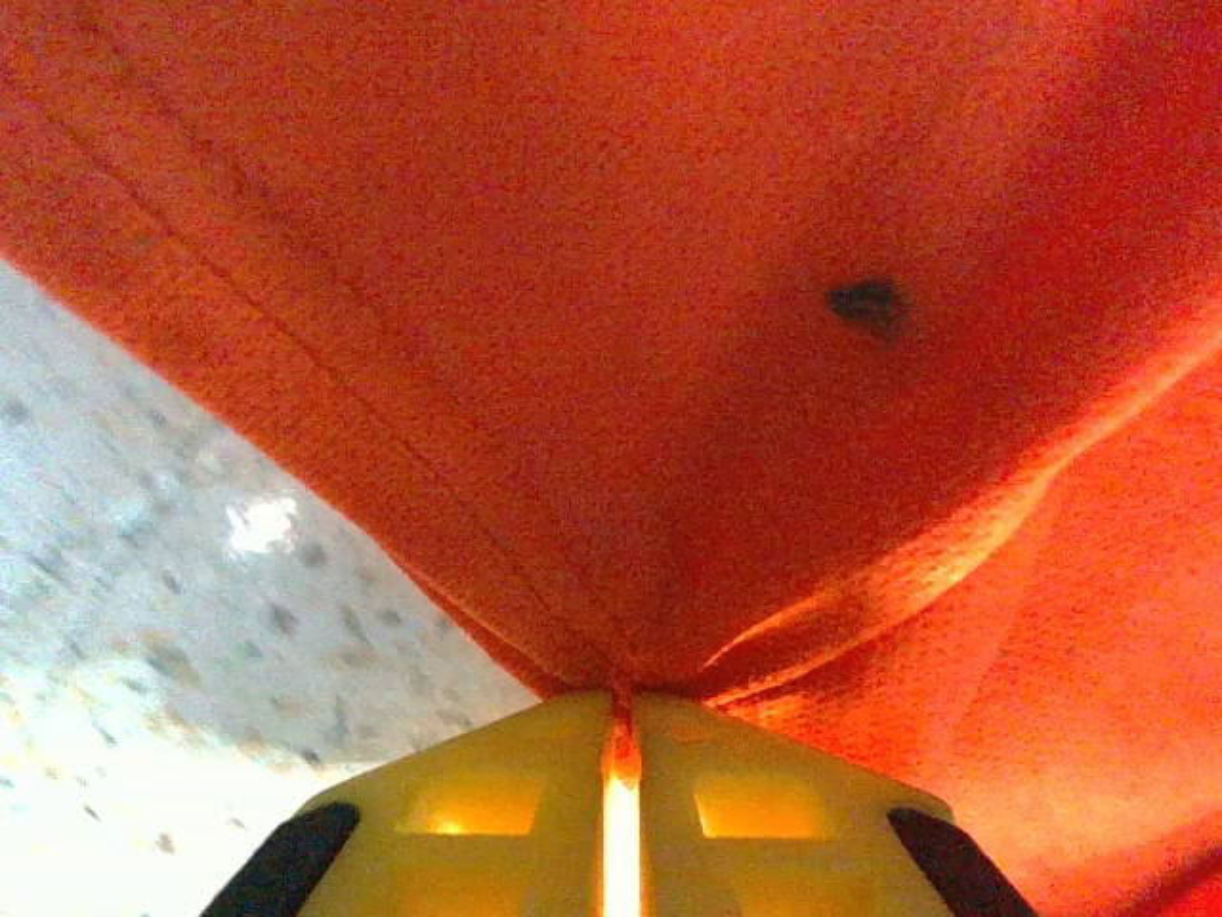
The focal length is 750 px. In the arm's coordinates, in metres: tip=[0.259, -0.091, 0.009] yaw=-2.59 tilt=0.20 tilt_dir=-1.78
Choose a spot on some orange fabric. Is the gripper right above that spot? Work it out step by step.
Orange fabric: pixel (499, 262)
Where the gripper would land: (621, 730)
Gap right in the picture ≈ -0.012 m
Gap up in the picture ≈ 0.057 m
Picture right, in the arm's axes = (cos(yaw), sin(yaw)) = (cos(-2.59), sin(-2.59)) = (-0.852, -0.524)
Picture up, in the arm's axes = (-sin(yaw), cos(yaw)) = (0.524, -0.852)
Move = gap right × picture right + gap up × picture up = -0.012 × (-0.852, -0.524) + 0.057 × (0.524, -0.852) = (0.040, -0.042) m
New position = tip + move = (0.259, -0.091) + (0.040, -0.042) = (0.299, -0.133) m
Distance to move = √(0.040² + (-0.042)²) = 0.058 m
Lined up (within 0.02 m)? 0.058 ≥ 0.02, so no
